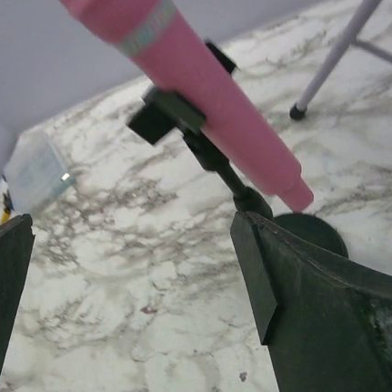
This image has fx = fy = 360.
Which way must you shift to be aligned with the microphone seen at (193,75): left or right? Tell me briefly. It's right for the microphone seen at (193,75).
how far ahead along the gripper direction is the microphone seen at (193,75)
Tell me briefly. I'd say 7.5 cm.
